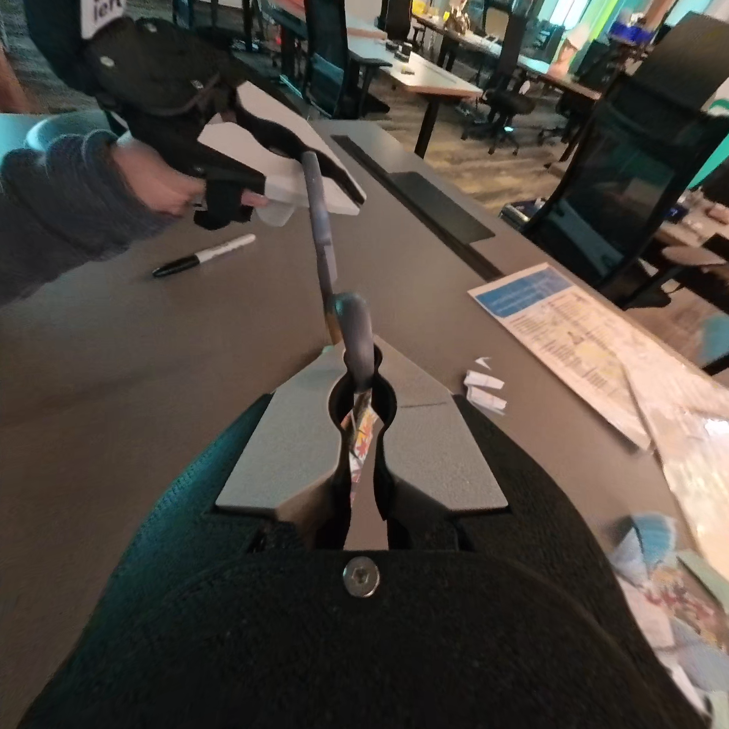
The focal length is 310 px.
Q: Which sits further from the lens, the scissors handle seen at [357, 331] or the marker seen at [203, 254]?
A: The marker is the more distant one.
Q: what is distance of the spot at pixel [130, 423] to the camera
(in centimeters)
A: Depth: 25.4 centimeters.
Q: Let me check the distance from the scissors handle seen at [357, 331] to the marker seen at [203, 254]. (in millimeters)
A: About 354 millimeters apart.
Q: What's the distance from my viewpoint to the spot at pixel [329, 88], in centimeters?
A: 209.9 centimeters from the camera.
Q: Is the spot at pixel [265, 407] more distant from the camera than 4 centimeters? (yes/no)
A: yes
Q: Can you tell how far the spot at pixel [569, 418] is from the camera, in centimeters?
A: Depth: 35.0 centimeters.
